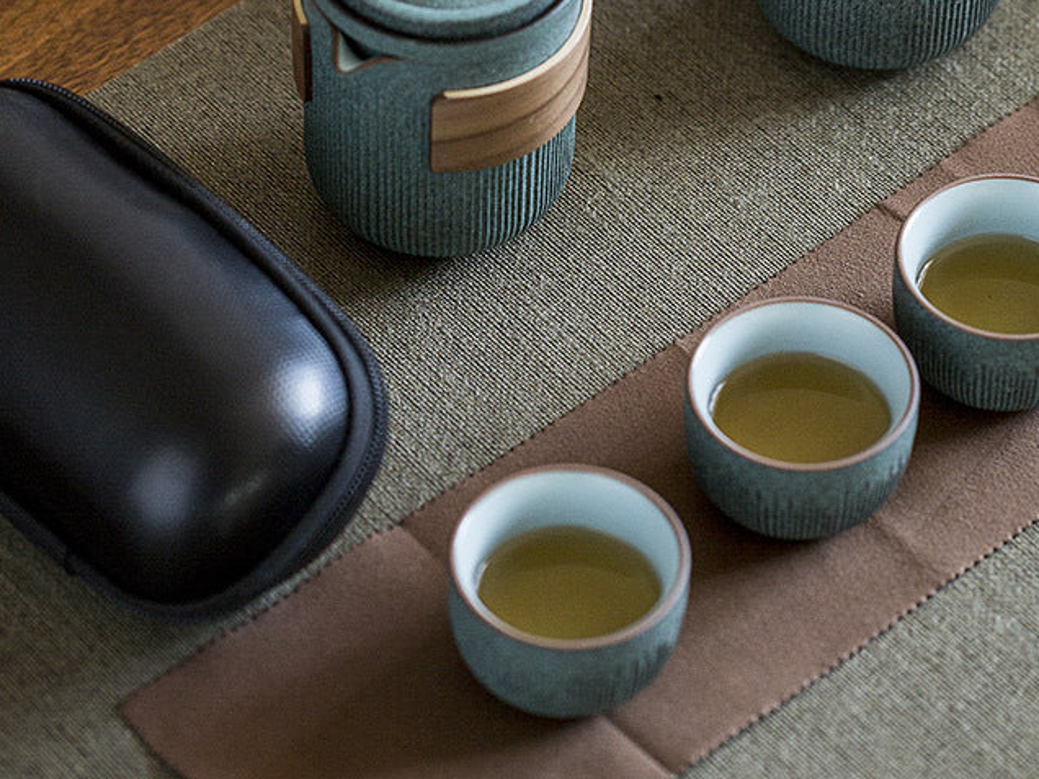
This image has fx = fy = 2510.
### Tell me the distance from the camera to the wooden handle on teapot @ <512, 108>. (Unit: mm)
Approximately 728 mm

